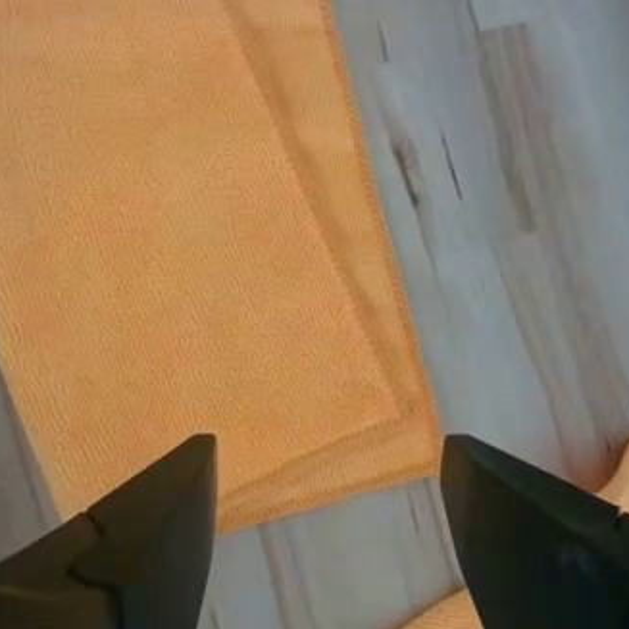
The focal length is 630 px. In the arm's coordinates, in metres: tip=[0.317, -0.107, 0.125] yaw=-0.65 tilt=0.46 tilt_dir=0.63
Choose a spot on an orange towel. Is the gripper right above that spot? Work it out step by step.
Orange towel: at (143, 122)
Going straight down, the gripper lands at: (250, 425)
Error right in the image: about -0.042 m
Error up in the image: about 0.119 m
Image right, in the arm's axes = (cos(yaw), sin(yaw)) = (cos(-0.65), sin(-0.65)) = (0.796, -0.605)
Image up, in the arm's axes = (-sin(yaw), cos(yaw)) = (0.605, 0.796)
Move = error right * image right + error up * image up = -0.042 * (0.796, -0.605) + 0.119 * (0.605, 0.796) = (0.039, 0.120) m
New position = tip + move = (0.317, -0.107) + (0.039, 0.120) = (0.356, 0.013) m
Distance to move = sqrt(0.039^2 + 0.120^2) = 0.126 m
Lined up (within 0.02 m)? 0.126 >= 0.02, so no
